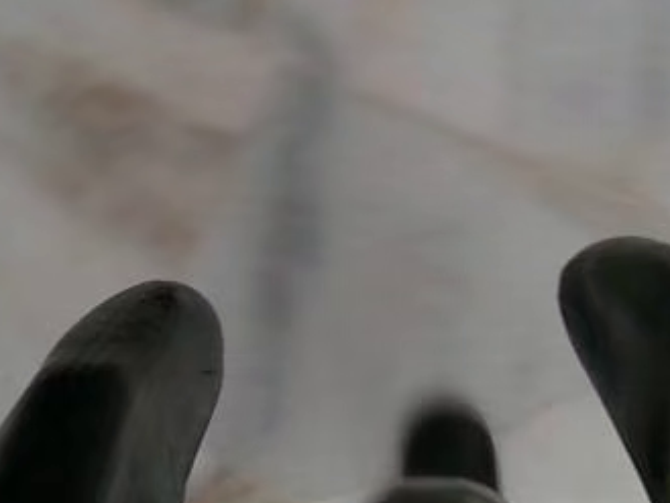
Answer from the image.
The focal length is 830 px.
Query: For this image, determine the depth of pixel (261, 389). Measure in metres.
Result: 0.643 meters
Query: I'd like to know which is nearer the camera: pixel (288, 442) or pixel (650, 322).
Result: Pixel (650, 322)
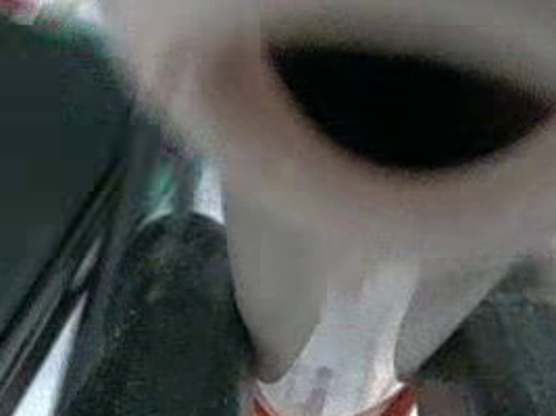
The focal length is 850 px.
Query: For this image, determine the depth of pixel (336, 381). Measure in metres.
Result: 0.080 meters
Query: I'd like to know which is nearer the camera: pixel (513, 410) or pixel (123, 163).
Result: Pixel (513, 410)
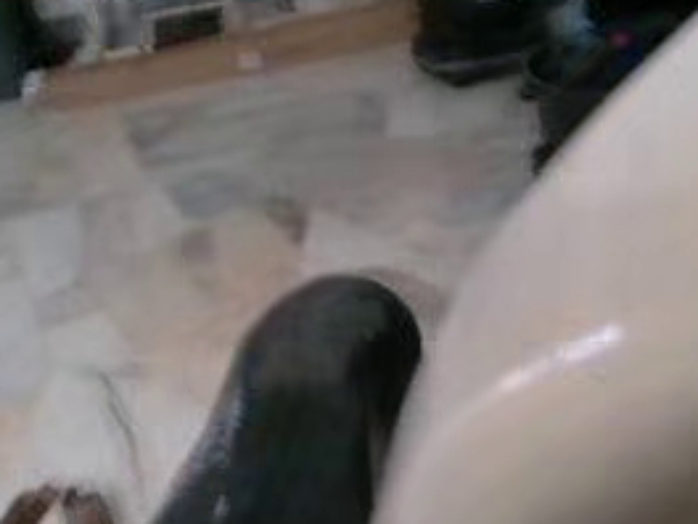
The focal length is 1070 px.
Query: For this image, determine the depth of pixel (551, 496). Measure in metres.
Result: 0.068 meters
